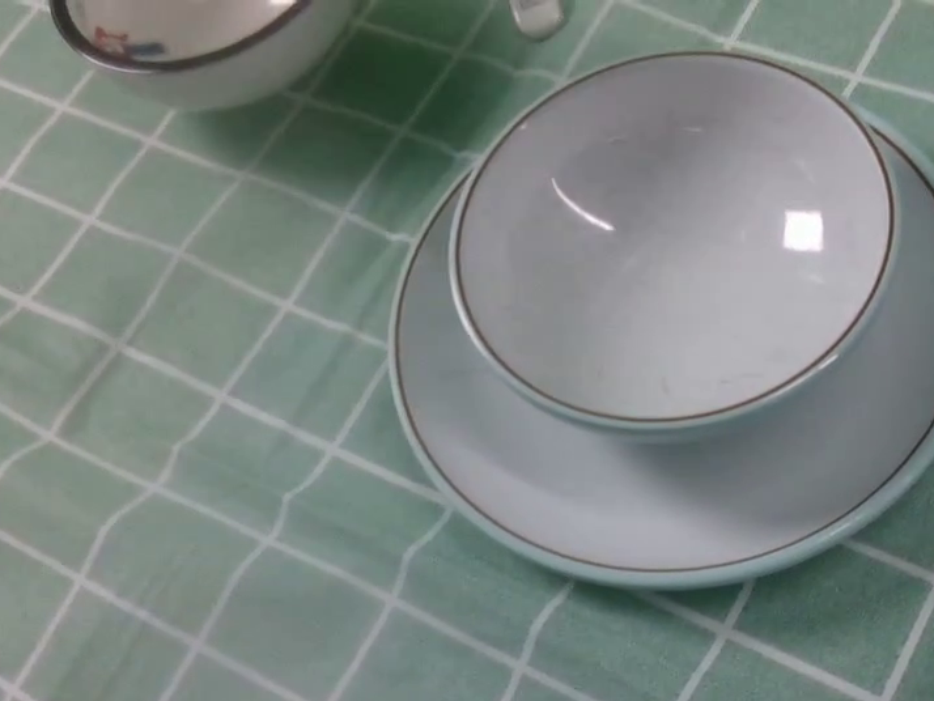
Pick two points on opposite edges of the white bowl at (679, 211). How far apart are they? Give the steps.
Real size ≈ 12.8 cm
Edge pixels: (466, 325), (884, 158)
Apparent size = √((884 − 466)² + (325 − 158)²) = 450 px
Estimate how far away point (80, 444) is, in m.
0.407
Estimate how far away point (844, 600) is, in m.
0.340
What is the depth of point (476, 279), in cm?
35.5
